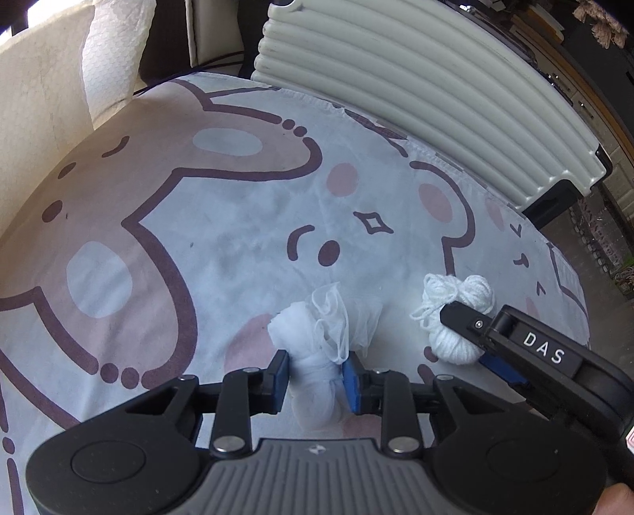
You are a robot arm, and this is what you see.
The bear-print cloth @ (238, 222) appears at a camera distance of 20.7 centimeters.
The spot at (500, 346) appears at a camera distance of 13.3 centimeters.
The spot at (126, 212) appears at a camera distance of 18.5 centimeters.
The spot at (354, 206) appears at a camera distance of 24.7 centimeters.
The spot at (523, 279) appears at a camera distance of 29.1 centimeters.
